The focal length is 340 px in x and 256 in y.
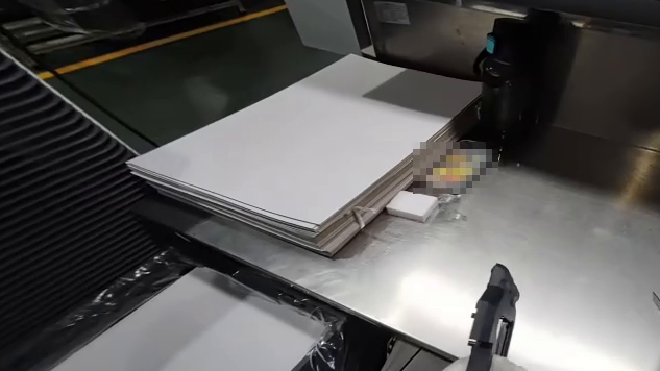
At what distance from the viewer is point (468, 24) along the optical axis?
617 mm

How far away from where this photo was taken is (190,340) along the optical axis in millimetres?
583

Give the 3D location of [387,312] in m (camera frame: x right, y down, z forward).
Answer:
(0.058, 0.198, 0.394)

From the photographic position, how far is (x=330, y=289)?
1.444 ft

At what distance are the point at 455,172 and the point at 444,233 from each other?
0.610 ft

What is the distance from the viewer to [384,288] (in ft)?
1.363

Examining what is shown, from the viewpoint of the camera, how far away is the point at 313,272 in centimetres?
46.7

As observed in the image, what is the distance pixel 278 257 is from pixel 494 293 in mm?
343

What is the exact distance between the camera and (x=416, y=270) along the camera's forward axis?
415 millimetres

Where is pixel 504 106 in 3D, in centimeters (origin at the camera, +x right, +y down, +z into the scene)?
(28.8, -19.0, 56.5)

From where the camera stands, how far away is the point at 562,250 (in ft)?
1.204

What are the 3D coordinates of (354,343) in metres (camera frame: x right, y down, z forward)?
(0.025, 0.295, 0.478)

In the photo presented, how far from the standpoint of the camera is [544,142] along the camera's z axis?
1.939 ft

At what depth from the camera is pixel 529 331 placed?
0.999 ft

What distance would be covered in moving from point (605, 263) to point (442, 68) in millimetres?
612
